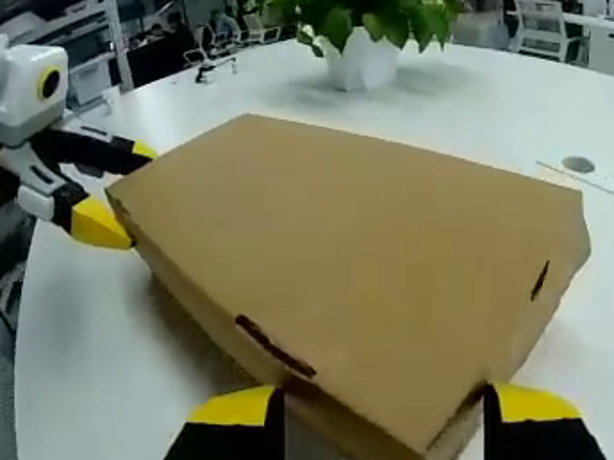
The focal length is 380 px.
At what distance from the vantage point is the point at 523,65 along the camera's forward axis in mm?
734

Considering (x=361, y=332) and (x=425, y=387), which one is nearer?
(x=425, y=387)

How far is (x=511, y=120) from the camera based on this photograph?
463mm

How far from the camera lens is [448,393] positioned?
88 mm

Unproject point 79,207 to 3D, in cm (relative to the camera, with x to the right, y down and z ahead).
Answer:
(-15.6, -1.4, 22.1)

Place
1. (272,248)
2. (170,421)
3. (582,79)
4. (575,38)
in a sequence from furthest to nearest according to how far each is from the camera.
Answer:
1. (575,38)
2. (582,79)
3. (170,421)
4. (272,248)

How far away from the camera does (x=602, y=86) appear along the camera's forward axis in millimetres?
560

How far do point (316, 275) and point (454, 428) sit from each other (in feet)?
0.236

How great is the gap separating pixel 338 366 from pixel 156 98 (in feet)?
3.981

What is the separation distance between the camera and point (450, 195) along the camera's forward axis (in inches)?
6.40

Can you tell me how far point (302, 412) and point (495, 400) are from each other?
0.220 ft

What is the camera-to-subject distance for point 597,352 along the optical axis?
0.166 m

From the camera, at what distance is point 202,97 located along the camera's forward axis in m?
0.925

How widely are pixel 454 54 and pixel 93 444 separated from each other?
3.571 ft

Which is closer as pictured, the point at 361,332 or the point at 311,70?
the point at 361,332

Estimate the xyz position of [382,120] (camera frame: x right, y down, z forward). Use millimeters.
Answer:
(107, -161, 525)

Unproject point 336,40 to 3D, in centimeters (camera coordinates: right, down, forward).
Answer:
(3.6, -29.6, 53.3)

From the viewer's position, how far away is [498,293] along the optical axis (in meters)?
0.111

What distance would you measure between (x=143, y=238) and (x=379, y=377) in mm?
157

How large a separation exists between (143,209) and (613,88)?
2.803 ft

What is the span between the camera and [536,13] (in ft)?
7.658

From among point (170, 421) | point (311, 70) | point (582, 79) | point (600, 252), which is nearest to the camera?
point (170, 421)

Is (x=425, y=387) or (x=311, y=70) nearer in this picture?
(x=425, y=387)
